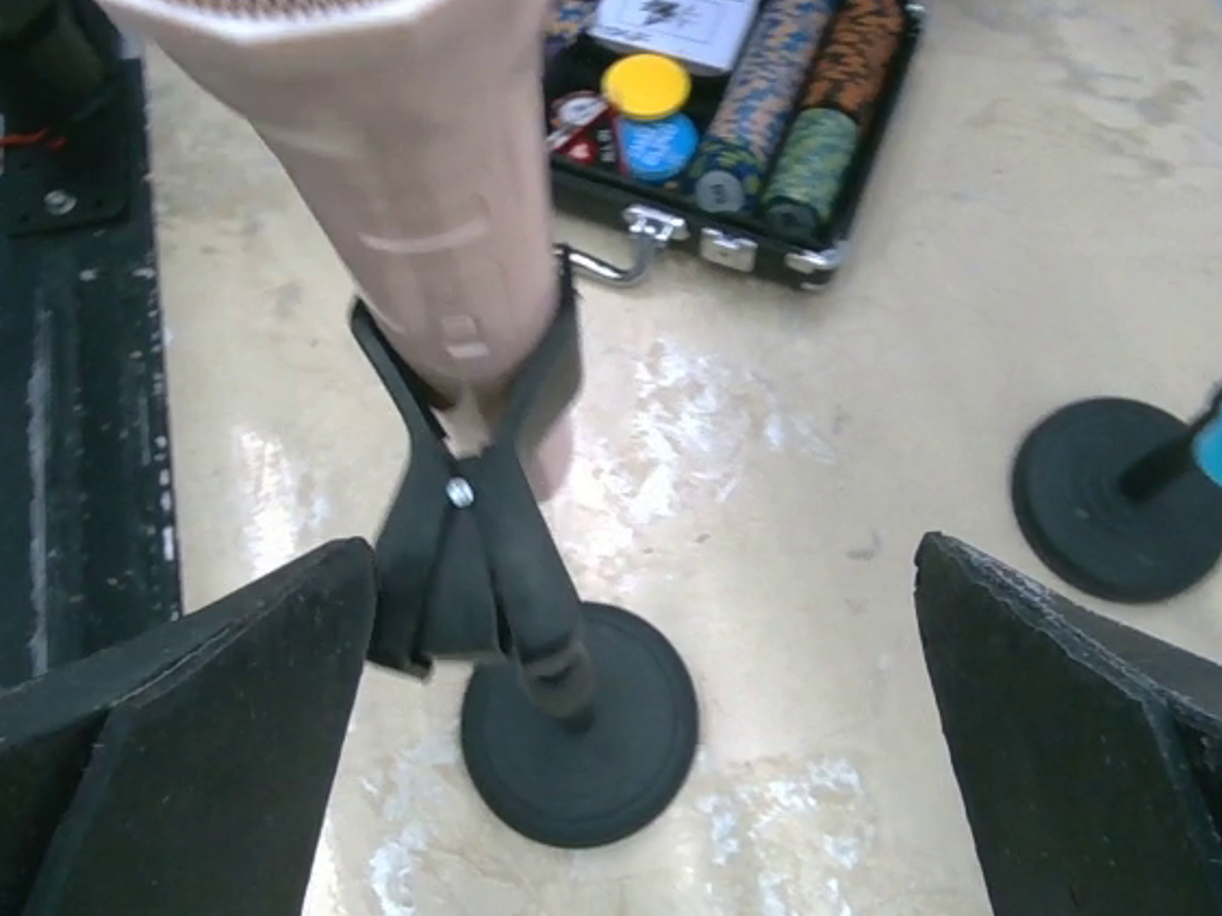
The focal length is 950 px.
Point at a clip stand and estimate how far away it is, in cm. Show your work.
Position in the image: (1125, 517)
Edge pixels: (1140, 403), (1190, 587)
Apparent size = √((1190 − 1140)² + (587 − 403)²) = 191 px
Actual size ≈ 9.8 cm
Depth = focal length × actual size ÷ apparent size = 950 × 9.8 ÷ 191 = 48.7 cm
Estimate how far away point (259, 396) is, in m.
0.51
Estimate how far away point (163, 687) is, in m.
0.09
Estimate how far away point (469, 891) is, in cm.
41.1
